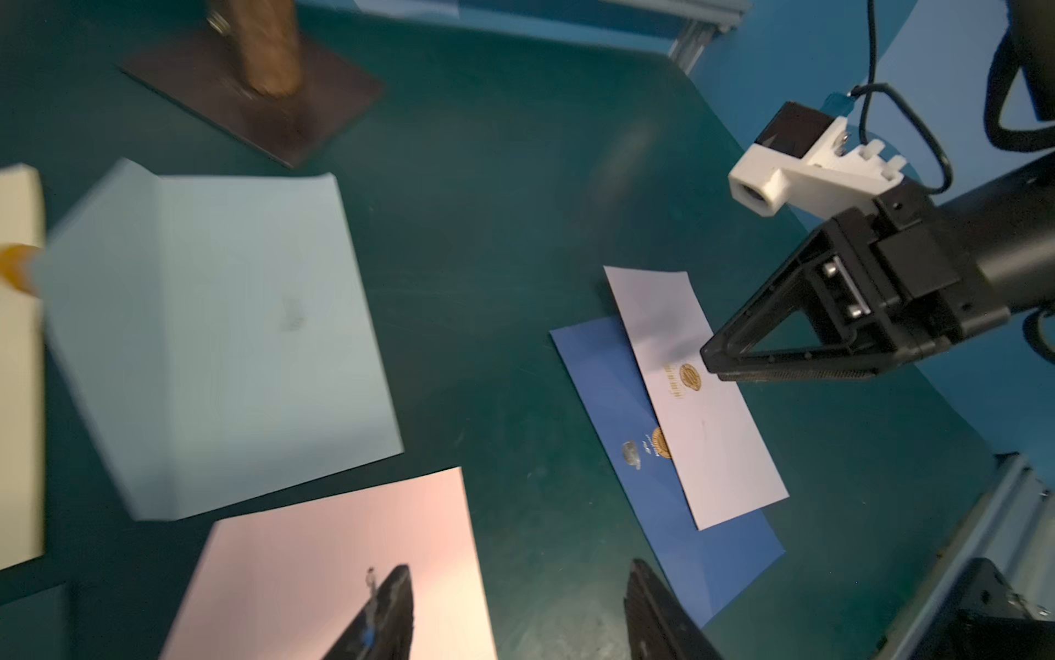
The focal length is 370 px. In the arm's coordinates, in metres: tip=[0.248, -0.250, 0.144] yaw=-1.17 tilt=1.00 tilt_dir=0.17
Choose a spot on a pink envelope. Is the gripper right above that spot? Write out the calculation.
Pink envelope: pixel (276, 594)
Where the gripper would land: (442, 570)
Gap right in the picture ≈ -0.080 m
Gap up in the picture ≈ -0.010 m
Picture right, in the arm's axes = (cos(yaw), sin(yaw)) = (cos(-1.17), sin(-1.17)) = (0.390, -0.921)
Picture up, in the arm's axes = (-sin(yaw), cos(yaw)) = (0.921, 0.390)
Move = gap right * picture right + gap up * picture up = -0.080 * (0.390, -0.921) + (-0.010) * (0.921, 0.390) = (-0.040, 0.070) m
Target = tip + move = (0.248, -0.250) + (-0.040, 0.070) = (0.208, -0.180) m
Length of the move = sqrt((-0.040)^2 + 0.070^2) = 0.081 m
Lined up (within 0.02 m)? 0.081 >= 0.02, so no
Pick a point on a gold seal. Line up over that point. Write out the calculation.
Gold seal: pixel (690, 377)
Where the gripper would land: (442, 570)
Gap right in the picture ≈ 0.203 m
Gap up in the picture ≈ 0.139 m
Picture right, in the arm's axes = (cos(yaw), sin(yaw)) = (cos(-1.17), sin(-1.17)) = (0.390, -0.921)
Picture up, in the arm's axes = (-sin(yaw), cos(yaw)) = (0.921, 0.390)
Move = gap right * picture right + gap up * picture up = 0.203 * (0.390, -0.921) + 0.139 * (0.921, 0.390) = (0.207, -0.133) m
Target = tip + move = (0.248, -0.250) + (0.207, -0.133) = (0.455, -0.383) m
Length of the move = sqrt(0.207^2 + (-0.133)^2) = 0.246 m
Lined up before moving (within 0.02 m)? 0.246 >= 0.02, so no
